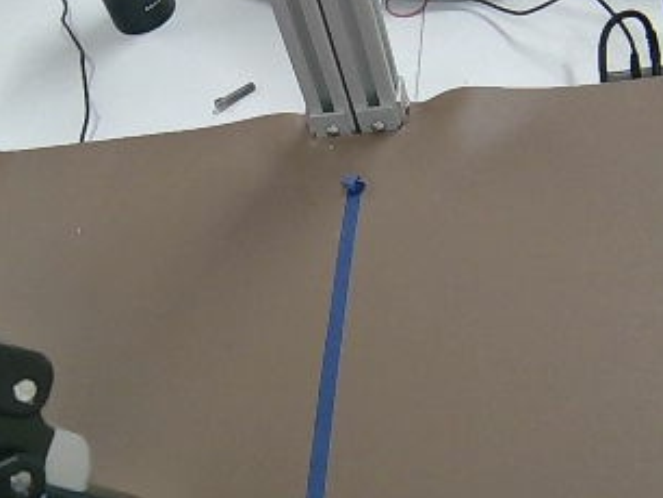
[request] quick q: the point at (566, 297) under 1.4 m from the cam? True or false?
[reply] true
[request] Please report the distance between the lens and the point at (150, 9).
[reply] 1044 mm
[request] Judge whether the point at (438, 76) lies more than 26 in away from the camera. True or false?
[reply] true
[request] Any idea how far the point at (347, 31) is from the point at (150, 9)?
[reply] 468 mm
